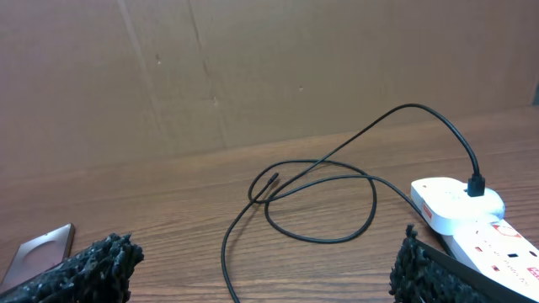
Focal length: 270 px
What is the distance that the fingertips are from the black plug at (476, 181)? Answer in a sentence.
=> The separation between the fingertips and the black plug at (476, 181) measures 28.4 cm.
